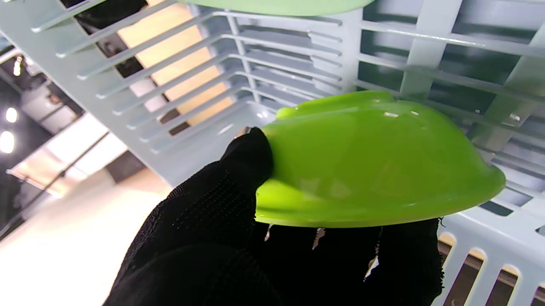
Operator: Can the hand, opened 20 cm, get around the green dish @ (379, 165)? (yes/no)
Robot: Yes
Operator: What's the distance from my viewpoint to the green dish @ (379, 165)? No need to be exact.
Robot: 9 cm
